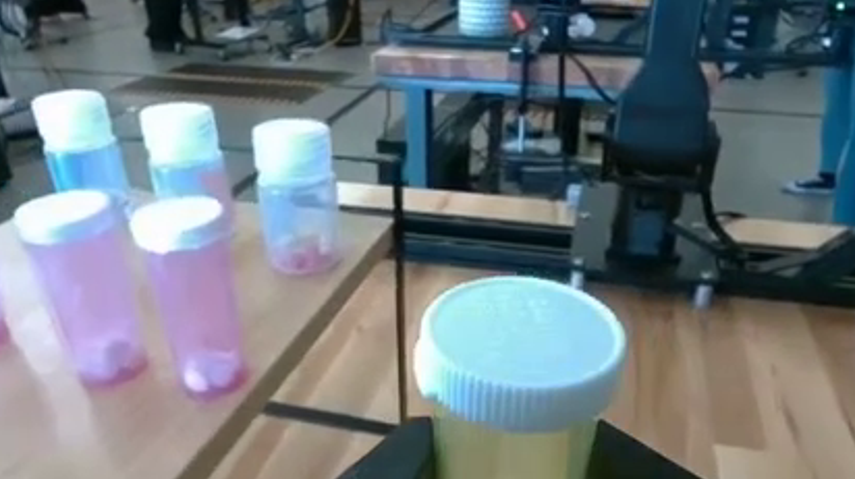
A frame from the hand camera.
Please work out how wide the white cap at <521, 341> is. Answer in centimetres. 2.7 cm.
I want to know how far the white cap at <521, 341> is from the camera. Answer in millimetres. 89 mm.
